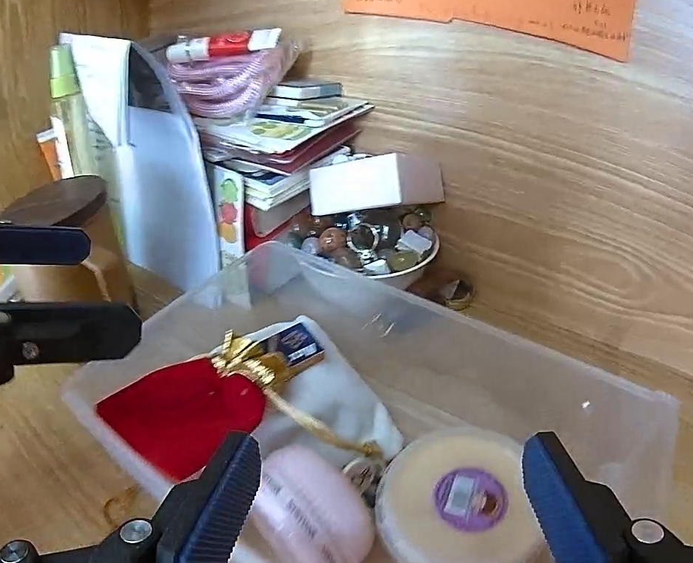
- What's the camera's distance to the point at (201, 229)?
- About 32.7 cm from the camera.
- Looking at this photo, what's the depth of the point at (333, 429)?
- The point at (333, 429) sits about 22.7 cm away.
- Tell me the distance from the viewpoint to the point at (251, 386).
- The camera is 19.7 cm from the point at (251, 386).
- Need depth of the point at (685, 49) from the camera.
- About 19.4 cm.
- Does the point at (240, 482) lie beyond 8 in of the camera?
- nope
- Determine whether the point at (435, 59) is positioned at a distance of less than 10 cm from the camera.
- nope
